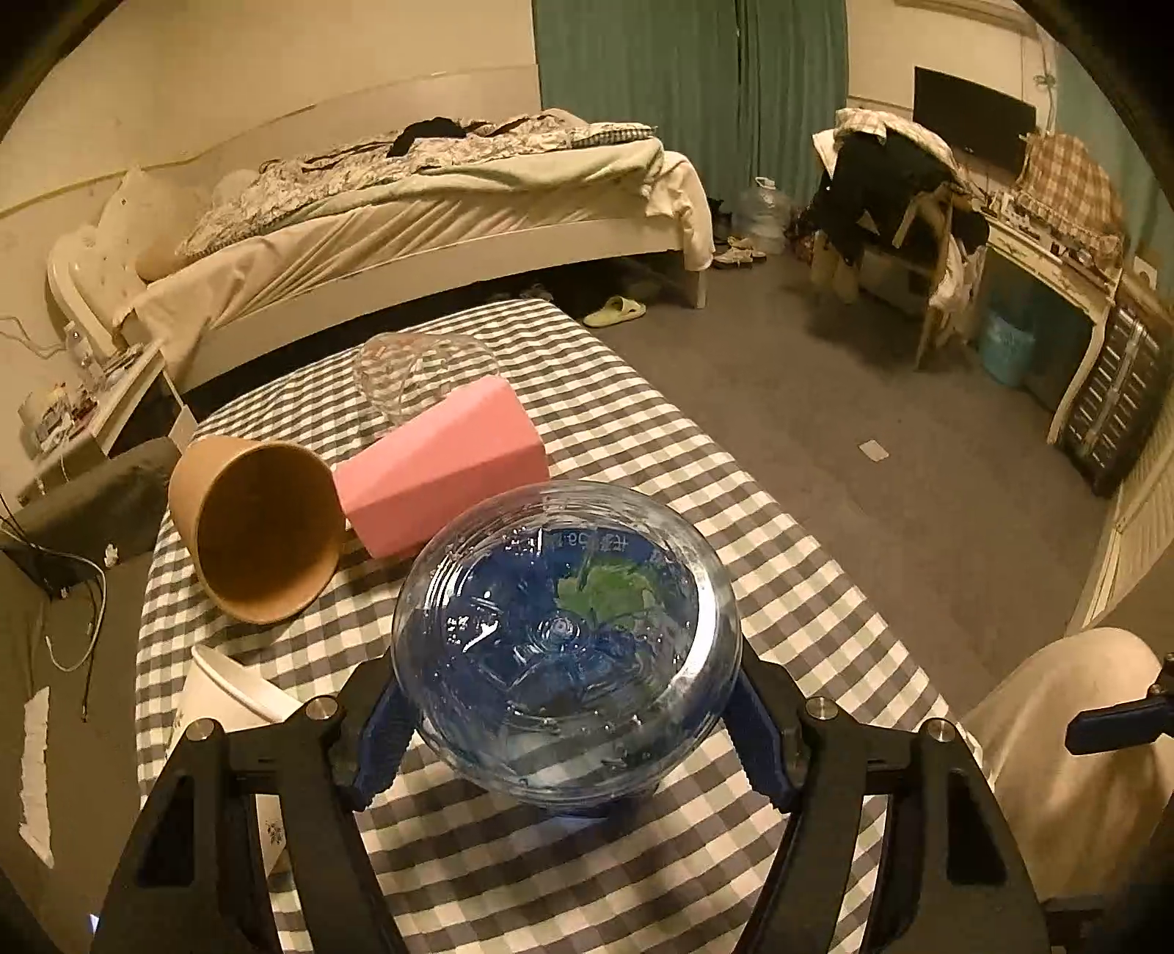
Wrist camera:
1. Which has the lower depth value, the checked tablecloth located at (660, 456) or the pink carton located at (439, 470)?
the pink carton
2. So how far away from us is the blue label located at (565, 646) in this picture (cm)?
8.2 cm
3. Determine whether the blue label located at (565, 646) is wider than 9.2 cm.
no
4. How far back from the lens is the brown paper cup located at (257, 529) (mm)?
212 mm
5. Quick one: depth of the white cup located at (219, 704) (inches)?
3.9 in
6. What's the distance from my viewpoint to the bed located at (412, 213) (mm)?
989 mm
